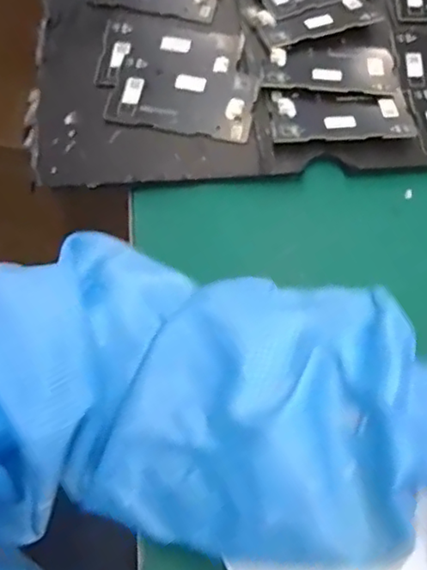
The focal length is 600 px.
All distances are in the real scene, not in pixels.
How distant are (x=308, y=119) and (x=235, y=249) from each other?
10.5 cm

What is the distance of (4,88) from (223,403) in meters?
0.634

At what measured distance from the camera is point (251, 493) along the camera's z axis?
10.20 inches

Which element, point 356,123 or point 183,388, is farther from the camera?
point 356,123

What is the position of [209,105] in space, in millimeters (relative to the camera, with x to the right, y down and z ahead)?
(-2, -127, 428)

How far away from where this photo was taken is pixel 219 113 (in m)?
0.424

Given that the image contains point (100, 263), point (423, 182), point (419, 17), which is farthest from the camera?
point (419, 17)

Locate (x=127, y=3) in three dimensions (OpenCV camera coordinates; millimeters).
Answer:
(-67, -225, 492)

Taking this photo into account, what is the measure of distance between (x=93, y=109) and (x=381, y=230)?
218mm

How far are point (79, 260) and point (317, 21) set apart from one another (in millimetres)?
290

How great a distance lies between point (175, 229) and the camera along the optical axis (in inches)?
15.94

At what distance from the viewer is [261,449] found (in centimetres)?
25.3

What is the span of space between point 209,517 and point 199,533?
11 millimetres

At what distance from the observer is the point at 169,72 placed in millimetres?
439

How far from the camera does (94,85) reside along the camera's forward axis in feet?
1.445

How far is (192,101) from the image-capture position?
0.431 m

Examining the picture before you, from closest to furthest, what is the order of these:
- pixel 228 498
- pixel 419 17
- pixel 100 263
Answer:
pixel 228 498 < pixel 100 263 < pixel 419 17

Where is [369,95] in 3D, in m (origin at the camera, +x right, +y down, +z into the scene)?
(0.114, -0.139, 0.430)

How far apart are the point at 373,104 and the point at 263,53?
93 millimetres

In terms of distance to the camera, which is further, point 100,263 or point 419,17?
point 419,17

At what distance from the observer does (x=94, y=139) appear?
0.422m

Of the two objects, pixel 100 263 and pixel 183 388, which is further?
pixel 100 263

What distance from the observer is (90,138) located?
0.423m
